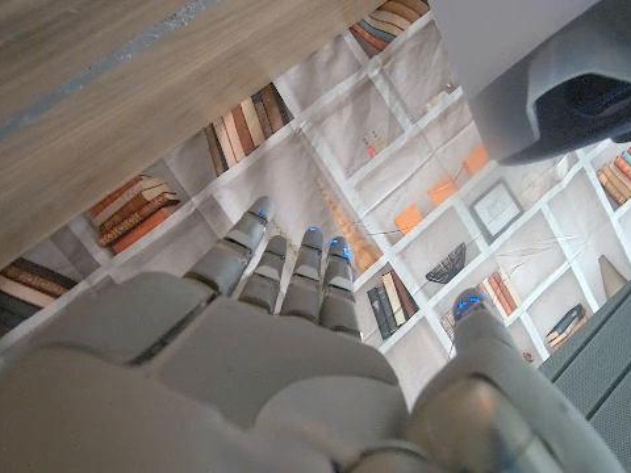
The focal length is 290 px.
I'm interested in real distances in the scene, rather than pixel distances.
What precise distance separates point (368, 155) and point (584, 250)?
1.860 feet

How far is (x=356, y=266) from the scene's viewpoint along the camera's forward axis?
60.7 cm

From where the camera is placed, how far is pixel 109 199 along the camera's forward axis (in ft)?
1.757

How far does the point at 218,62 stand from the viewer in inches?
16.18

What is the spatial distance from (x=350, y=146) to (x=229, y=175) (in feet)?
0.803

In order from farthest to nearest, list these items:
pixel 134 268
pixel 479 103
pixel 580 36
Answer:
pixel 134 268 > pixel 479 103 > pixel 580 36

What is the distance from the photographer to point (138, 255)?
1.797 ft

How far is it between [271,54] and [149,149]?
0.789 feet

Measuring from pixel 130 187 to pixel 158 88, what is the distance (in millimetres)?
231

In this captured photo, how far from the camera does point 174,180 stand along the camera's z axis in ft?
1.811

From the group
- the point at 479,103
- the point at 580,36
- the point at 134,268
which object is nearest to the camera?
the point at 580,36

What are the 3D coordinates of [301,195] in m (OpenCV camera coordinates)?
(-0.027, -0.076, 0.591)

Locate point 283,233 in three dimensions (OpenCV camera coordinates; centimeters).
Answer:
(-6.3, -0.5, 58.5)

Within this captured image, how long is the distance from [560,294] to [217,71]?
0.836m

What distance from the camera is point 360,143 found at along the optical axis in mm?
607

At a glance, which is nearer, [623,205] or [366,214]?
[366,214]

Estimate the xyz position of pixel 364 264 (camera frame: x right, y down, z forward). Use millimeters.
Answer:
(104, 55, 609)

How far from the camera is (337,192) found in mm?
600

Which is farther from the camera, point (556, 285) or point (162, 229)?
point (556, 285)

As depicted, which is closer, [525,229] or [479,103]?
[479,103]

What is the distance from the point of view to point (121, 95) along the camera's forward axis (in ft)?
1.119

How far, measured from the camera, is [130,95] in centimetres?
35.0

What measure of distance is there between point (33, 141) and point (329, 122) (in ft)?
1.447
